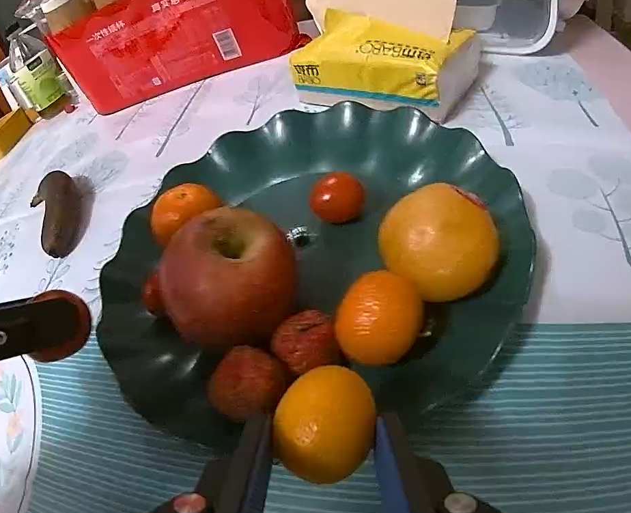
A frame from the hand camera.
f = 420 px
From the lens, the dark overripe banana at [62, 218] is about 30.3 cm away.
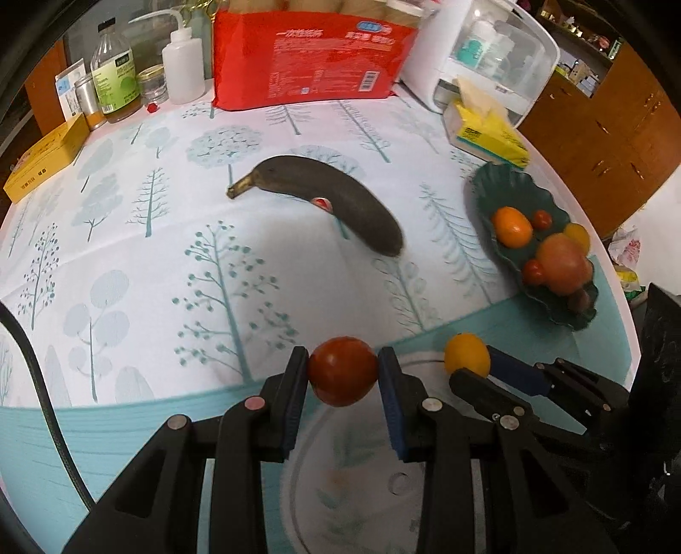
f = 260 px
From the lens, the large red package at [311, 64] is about 23.4 cm away.
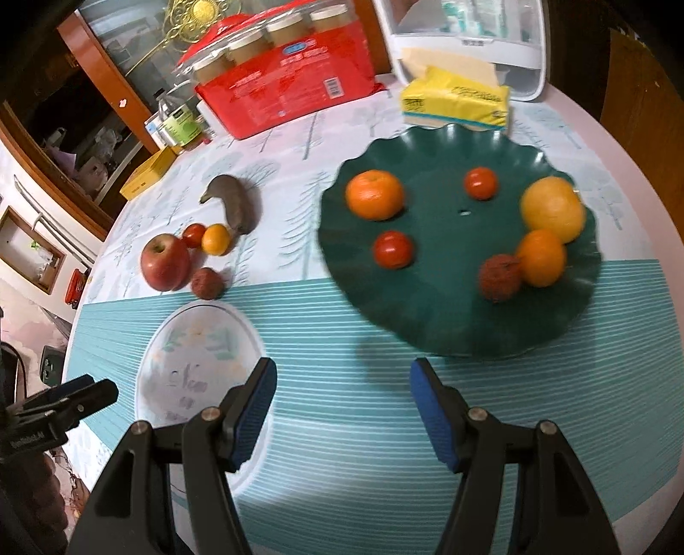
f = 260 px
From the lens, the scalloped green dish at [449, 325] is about 15.3 cm away.
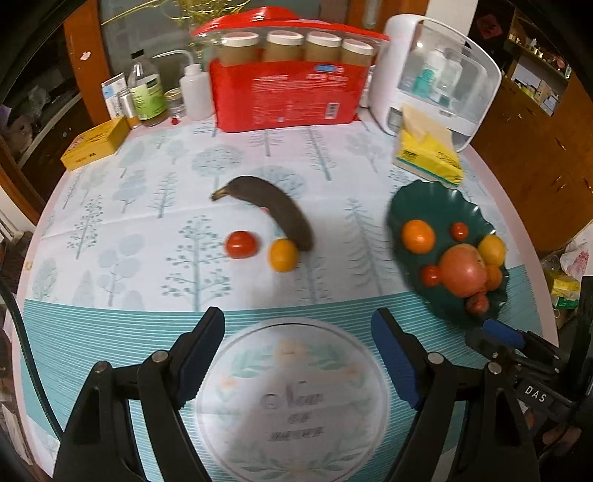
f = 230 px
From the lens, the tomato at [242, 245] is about 23.8 cm away.
